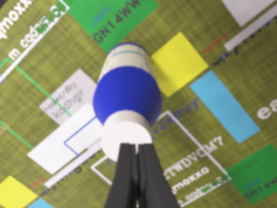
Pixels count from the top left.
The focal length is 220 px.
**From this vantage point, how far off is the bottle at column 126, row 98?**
Roughly 0.150 m

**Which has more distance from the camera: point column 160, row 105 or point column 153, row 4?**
Point column 153, row 4

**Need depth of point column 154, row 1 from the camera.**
Roughly 0.247 m

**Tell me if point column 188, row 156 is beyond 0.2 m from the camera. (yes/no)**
Yes

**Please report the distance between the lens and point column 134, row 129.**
Roughly 0.131 m

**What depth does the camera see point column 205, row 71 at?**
Roughly 0.288 m

